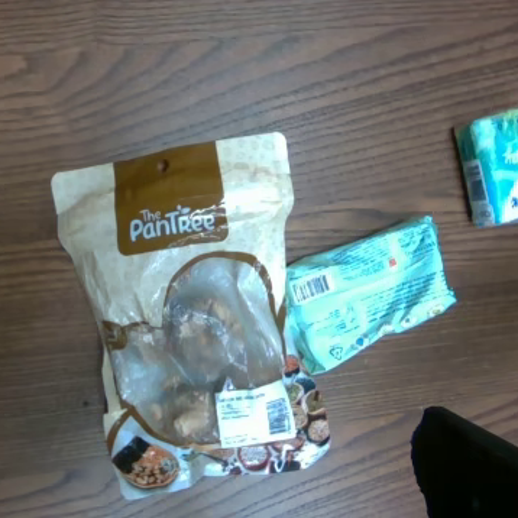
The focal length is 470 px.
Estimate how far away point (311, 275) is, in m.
0.318
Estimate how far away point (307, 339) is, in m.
0.323
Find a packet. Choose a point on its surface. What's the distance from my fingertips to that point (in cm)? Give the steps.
Where the fingertips would meet: pixel (187, 425), depth ≈ 9.5 cm
Packet: pixel (171, 214), depth ≈ 29.0 cm
Ahead = object depth − fingertip depth = 29.0 − 9.5 = 19.5 cm
Right of the fingertips ≈ -1.2 cm
Down from the fingertips ≈ -6.1 cm
Distance = √(ahead² + right² + down²) = √(19.5² + (-1.2)² + (-6.1)²) = 20.5 cm
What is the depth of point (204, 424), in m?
0.301
